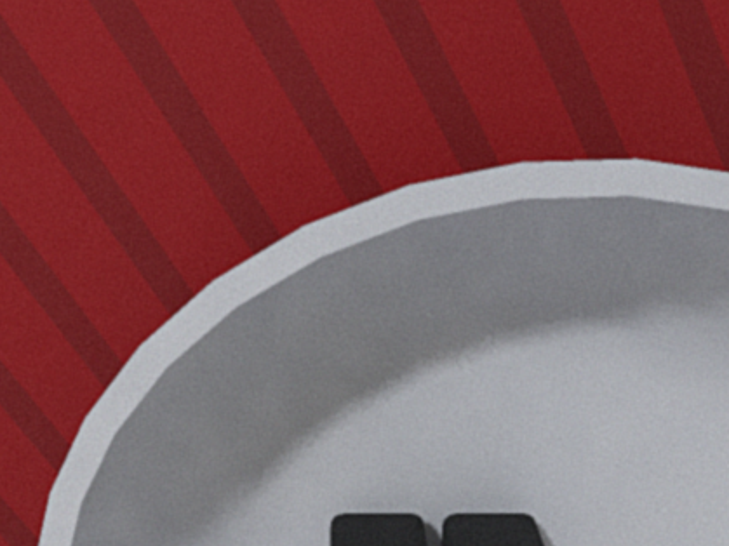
Query: What's the camera's distance to the bowl located at x=538, y=388?
Result: That's 9.3 cm.
Query: 16 cm — is the point at x=305, y=538 closer than that to the camera?
Result: Yes.
Query: Could you tell me how far apart the point at x=305, y=538 and the bowl located at x=538, y=388 really are?
Result: Around 3.4 cm, point to point.
